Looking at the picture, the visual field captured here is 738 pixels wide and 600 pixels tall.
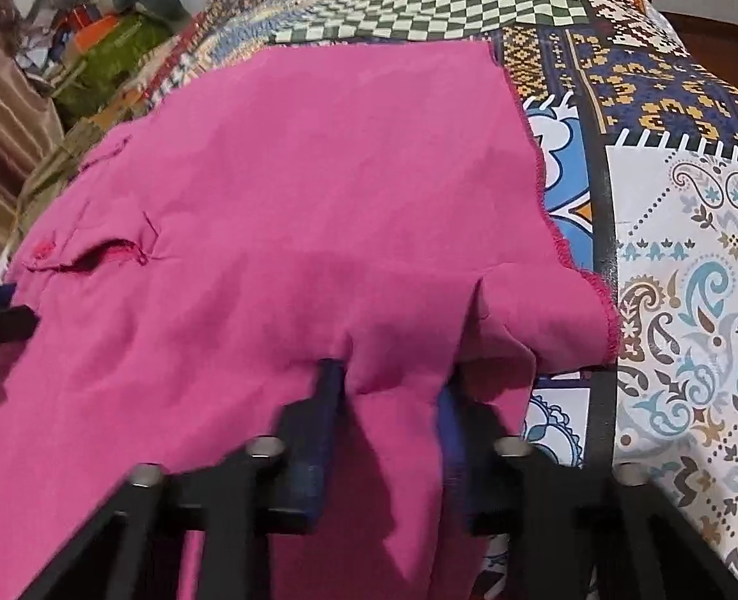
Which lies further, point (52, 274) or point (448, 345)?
point (52, 274)

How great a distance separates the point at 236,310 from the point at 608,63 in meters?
0.248

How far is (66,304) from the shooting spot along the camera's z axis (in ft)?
0.533

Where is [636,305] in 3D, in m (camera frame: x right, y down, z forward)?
(0.093, 0.003, 0.116)

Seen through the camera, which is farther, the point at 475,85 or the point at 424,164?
the point at 475,85

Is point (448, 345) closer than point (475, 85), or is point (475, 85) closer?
point (448, 345)

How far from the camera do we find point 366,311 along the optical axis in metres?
0.115

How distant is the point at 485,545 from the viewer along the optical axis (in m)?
0.092

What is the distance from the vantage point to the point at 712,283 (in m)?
0.103

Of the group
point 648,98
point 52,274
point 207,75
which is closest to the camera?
point 648,98

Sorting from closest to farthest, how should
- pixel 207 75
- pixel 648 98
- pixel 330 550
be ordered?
pixel 330 550
pixel 648 98
pixel 207 75

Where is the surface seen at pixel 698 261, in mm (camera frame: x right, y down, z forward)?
(121, -12, 108)

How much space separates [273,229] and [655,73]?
0.232 metres

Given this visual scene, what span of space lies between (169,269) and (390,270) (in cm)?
9.2

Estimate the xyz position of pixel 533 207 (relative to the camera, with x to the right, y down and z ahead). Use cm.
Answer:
(6.2, -3.5, 13.8)

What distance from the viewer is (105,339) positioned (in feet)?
0.463

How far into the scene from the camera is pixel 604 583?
48mm

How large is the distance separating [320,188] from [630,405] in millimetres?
145

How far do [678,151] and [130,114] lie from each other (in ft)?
1.515

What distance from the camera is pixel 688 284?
0.353ft

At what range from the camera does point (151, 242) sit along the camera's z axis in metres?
0.158

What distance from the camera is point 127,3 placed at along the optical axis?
1.027m

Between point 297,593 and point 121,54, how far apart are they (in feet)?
5.692
